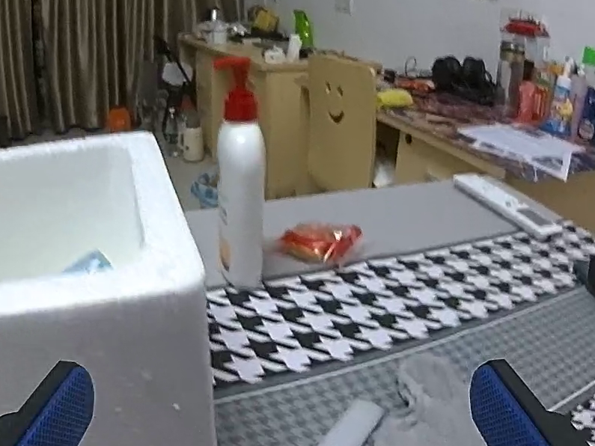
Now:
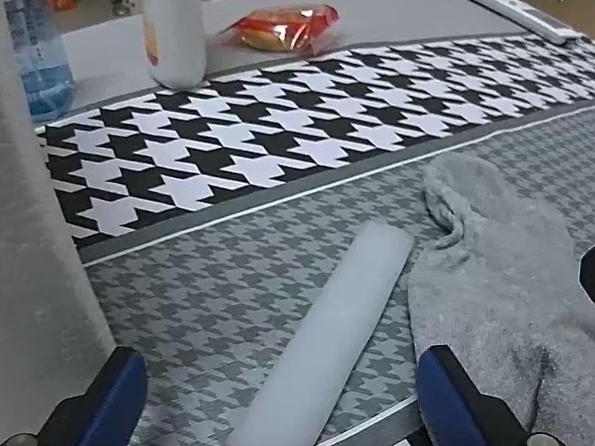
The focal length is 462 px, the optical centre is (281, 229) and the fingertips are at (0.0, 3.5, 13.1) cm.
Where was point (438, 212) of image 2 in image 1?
[403, 393]
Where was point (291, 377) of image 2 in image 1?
out of view
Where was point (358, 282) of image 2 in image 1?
[346, 434]
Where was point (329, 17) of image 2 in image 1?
[354, 236]
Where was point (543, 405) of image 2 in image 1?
out of view
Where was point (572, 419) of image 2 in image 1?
out of view
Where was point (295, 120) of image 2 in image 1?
[321, 323]
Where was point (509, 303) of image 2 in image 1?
out of view
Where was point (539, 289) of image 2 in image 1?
[455, 441]
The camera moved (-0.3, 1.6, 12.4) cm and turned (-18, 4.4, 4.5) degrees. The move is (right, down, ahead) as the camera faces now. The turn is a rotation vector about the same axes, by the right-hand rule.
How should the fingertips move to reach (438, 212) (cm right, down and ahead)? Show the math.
In image 1: (403, 393)
Lens distortion: too large to triangulate
Depth ~ 18.3 cm
Right of the camera ~ 6.5 cm
Down from the camera ~ -0.7 cm
From the fingertips = (right, down, depth) - fingertips = (6.5, -0.7, 18.3) - (0.0, 3.5, 13.1) = (6.5, -4.2, 5.2) cm
Between the fingers? no
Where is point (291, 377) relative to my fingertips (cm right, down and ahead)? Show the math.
In image 1: out of view, so can't triangulate
Depth ~ 12.8 cm
Right of the camera ~ 0.3 cm
Down from the camera ~ 4.3 cm
From the fingertips = (right, down, depth) - fingertips = (0.3, 4.3, 12.8) - (0.0, 3.5, 13.1) = (0.3, 0.8, -0.3) cm
Between the fingers? yes
